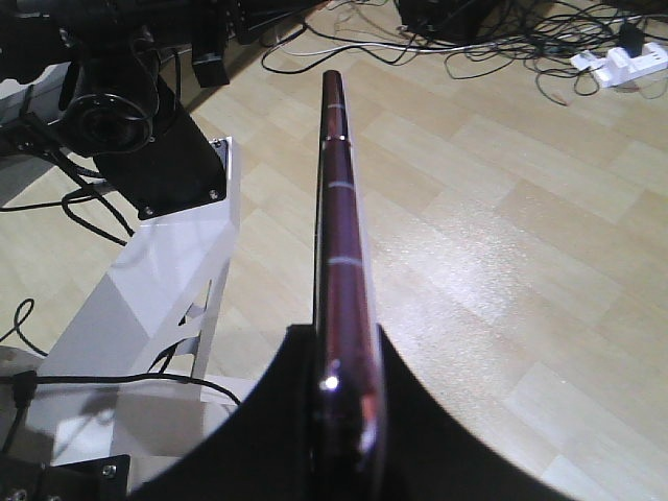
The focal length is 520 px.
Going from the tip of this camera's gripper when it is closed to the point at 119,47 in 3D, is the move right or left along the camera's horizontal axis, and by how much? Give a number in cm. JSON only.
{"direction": "left", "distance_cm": 14.8}

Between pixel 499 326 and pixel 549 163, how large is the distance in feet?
1.564

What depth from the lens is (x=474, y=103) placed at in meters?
1.524

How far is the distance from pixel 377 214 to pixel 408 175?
14.9 centimetres

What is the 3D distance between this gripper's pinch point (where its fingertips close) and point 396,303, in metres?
1.140

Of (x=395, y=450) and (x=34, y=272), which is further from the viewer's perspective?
(x=34, y=272)

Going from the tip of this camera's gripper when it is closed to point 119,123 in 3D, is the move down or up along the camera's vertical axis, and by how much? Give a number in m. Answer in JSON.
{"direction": "up", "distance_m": 0.110}

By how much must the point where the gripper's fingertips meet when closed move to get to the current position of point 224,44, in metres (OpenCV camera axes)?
(-0.076, -0.158, 0.224)

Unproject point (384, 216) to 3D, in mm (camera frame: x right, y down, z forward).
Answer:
(126, -52, 1389)

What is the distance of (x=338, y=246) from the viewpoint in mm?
112

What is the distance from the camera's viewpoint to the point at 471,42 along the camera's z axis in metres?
1.661

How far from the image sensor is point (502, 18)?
5.522 ft

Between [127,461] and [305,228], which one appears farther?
[305,228]

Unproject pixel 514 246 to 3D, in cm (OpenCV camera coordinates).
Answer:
(42.4, 2.7, 124.7)

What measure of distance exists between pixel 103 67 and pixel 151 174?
107 mm

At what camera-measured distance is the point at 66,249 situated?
165.4cm

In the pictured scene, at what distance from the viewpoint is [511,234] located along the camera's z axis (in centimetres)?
126.7

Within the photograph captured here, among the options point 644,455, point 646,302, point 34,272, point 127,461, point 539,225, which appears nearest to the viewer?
point 127,461

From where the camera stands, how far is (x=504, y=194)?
1.331m

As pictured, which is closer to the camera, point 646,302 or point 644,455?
point 644,455

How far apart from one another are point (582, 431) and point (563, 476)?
0.309 feet

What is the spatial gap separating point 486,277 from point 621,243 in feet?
1.004

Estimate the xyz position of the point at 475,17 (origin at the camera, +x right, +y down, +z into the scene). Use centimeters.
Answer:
(42.7, -68.2, 161.4)

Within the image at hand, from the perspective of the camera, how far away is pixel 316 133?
64.08 inches

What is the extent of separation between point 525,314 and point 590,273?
0.573 ft

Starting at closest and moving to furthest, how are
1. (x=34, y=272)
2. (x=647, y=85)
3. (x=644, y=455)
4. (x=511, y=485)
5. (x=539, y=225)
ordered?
(x=511, y=485), (x=644, y=455), (x=539, y=225), (x=647, y=85), (x=34, y=272)

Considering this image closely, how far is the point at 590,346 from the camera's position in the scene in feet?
3.560
